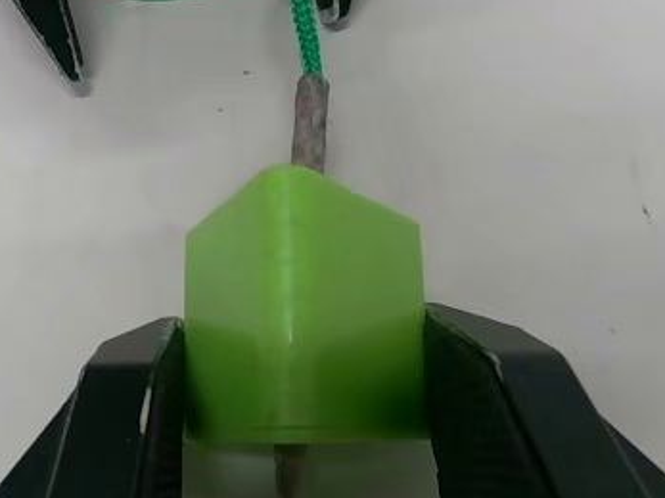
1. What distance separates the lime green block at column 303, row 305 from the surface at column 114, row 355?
0.021 m
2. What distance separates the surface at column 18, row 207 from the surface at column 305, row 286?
0.050 m
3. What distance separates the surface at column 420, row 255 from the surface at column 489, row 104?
0.035 m
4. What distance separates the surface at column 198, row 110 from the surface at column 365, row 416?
0.058 m
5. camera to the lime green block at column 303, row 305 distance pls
0.081 m
